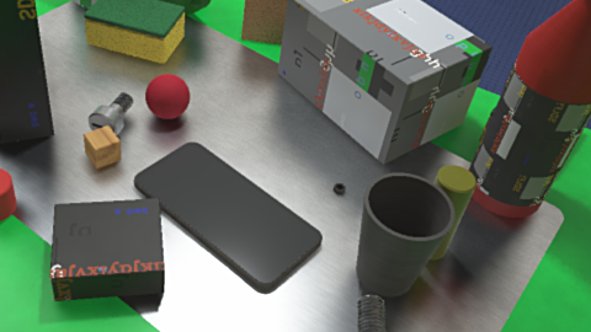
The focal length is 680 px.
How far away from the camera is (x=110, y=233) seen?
50.8cm

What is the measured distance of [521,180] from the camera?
587 millimetres

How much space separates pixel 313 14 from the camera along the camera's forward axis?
641 mm

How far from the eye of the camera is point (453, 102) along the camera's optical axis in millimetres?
658

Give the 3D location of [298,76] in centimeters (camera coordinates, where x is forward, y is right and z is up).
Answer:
(69.7, 0.3, 9.2)

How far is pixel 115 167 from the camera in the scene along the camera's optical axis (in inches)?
23.45

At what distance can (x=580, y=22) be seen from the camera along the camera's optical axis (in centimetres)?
50.3

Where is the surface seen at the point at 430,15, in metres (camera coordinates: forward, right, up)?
(0.664, 0.129, 0.146)

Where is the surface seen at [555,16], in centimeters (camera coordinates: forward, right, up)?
(52.1, 19.4, 11.2)

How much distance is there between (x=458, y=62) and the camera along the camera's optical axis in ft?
2.011

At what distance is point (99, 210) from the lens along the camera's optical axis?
522 millimetres

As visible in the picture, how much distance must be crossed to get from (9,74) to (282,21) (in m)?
0.306

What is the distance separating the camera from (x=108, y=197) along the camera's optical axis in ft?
1.872

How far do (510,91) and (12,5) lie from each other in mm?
398
